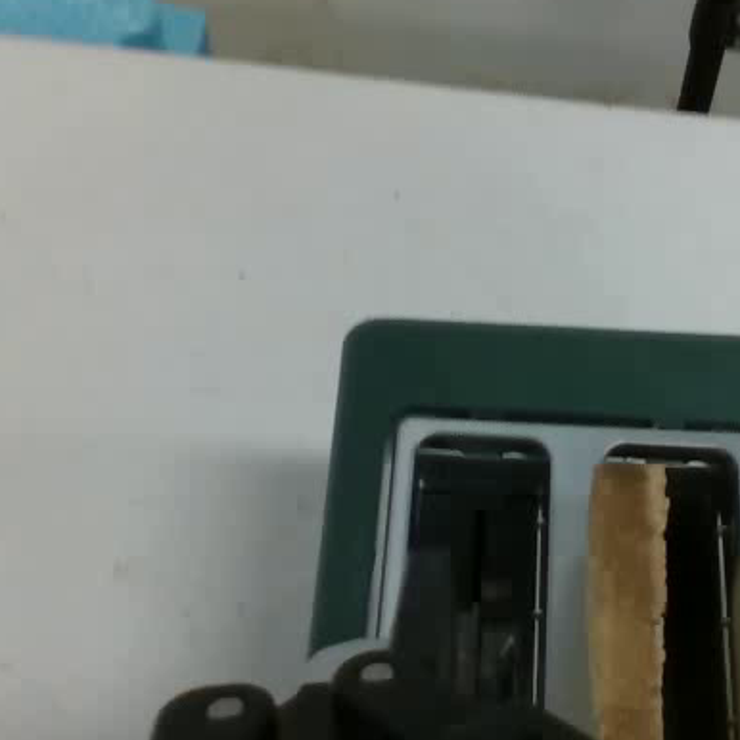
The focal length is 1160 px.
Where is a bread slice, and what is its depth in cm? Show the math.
Pixel: (629, 505)
Edges: (587, 613), (663, 615)
Apparent size = √((663 − 587)² + (615 − 613)²) = 76 px
Physical size ≈ 1.5 cm
Distance from the camera = focal length × physical size ÷ apparent size = 1160 × 1.5 ÷ 76 = 22.9 cm
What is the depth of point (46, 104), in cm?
55.7
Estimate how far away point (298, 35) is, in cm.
115.7
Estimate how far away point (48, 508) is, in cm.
45.7
